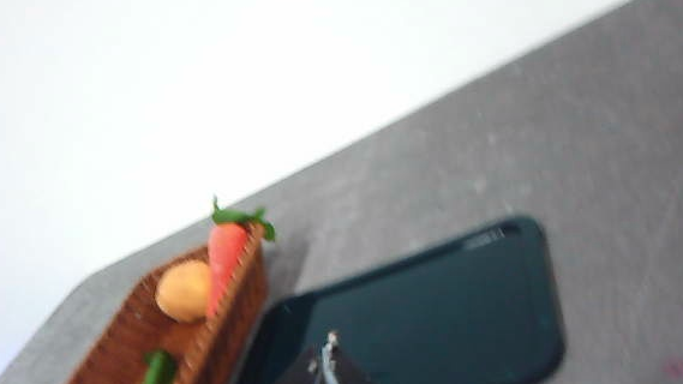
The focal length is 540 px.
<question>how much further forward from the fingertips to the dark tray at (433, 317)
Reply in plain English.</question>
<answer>Projected onto the approach axis, the distance from the fingertips to the dark tray at (433, 317) comes to 236 mm.</answer>
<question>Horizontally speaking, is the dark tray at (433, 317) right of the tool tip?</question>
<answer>Yep</answer>
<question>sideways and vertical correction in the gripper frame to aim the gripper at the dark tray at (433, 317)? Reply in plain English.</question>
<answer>The in-plane displacement from the gripper axis to the dark tray at (433, 317) amounts to 82 mm to the right and 113 mm down.</answer>
